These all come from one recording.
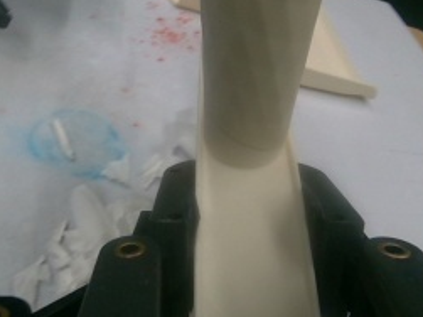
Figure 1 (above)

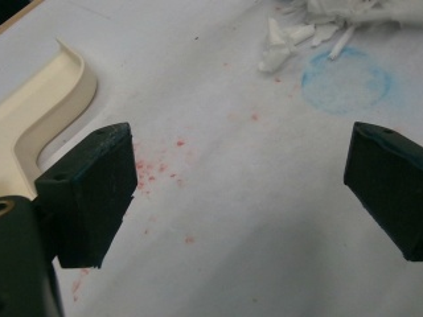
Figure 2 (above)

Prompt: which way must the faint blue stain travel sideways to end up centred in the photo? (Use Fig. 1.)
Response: right

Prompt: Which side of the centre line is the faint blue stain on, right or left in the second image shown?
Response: right

